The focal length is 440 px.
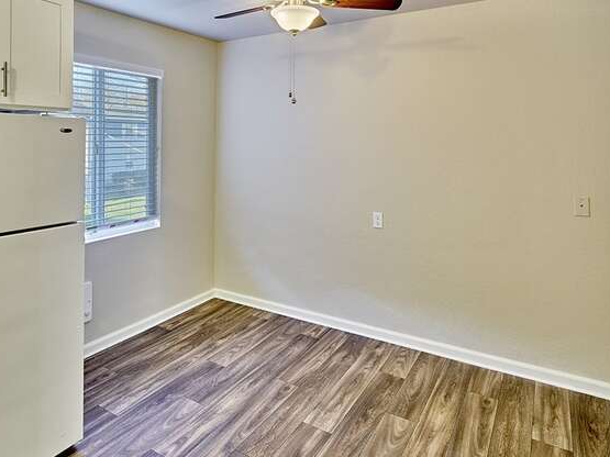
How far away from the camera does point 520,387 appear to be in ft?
8.89

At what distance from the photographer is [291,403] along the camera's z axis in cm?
248

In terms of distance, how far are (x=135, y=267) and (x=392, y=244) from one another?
1946 mm

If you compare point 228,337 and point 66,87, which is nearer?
point 66,87

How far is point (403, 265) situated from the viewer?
10.4ft

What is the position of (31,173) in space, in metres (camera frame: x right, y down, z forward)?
(-1.10, -0.22, 1.72)

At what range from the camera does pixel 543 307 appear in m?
2.74

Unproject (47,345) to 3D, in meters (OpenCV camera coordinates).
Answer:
(-1.10, 0.50, 1.84)

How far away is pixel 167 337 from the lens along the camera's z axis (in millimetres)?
3267

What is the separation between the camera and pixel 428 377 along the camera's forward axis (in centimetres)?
281

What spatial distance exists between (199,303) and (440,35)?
2865 mm

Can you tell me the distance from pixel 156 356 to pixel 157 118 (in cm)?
178

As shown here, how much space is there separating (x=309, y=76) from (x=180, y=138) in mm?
1162

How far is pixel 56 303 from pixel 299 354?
5.55 ft

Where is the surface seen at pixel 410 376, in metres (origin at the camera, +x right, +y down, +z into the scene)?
(0.68, 0.95, 2.82)

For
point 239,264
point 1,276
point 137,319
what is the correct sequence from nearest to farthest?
point 1,276 < point 137,319 < point 239,264

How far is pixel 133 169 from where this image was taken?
10.7 ft

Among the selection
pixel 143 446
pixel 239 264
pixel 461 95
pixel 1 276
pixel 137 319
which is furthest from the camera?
pixel 239 264

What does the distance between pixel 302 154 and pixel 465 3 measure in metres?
1.49

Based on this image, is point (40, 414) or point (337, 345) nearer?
point (40, 414)

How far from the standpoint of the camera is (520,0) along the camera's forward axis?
262 cm

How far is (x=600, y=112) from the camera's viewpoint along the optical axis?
2.47 metres

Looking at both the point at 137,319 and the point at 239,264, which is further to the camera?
the point at 239,264
